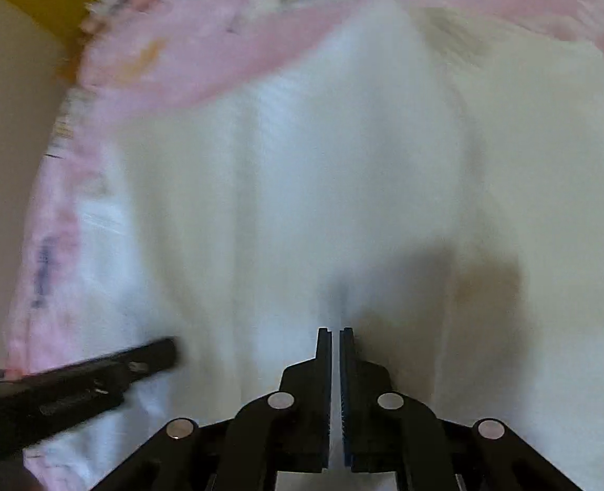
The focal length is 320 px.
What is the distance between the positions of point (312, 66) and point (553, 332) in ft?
0.73

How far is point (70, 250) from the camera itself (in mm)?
291

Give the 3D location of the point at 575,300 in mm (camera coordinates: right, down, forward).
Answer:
(126, 24, 108)

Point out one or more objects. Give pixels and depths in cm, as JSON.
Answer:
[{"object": "white garment", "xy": [280, 184], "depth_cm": 19.1}]

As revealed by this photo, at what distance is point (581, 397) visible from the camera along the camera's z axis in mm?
92

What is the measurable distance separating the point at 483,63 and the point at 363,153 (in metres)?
0.11

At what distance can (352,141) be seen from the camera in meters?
0.18

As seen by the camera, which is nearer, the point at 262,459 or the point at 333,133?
the point at 262,459

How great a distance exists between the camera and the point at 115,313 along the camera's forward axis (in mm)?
225

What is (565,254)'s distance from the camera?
0.12 m

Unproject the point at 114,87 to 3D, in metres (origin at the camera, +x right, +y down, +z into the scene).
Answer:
(-0.317, -0.262, 0.423)

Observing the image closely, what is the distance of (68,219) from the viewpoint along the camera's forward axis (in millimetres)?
332

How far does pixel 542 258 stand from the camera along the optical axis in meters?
0.12

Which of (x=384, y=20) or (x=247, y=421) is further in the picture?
(x=384, y=20)

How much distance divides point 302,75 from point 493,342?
0.673 feet

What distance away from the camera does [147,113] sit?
1.058 feet

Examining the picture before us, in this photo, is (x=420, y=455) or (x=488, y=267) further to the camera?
(x=488, y=267)

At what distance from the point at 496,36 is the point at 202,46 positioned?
320 millimetres
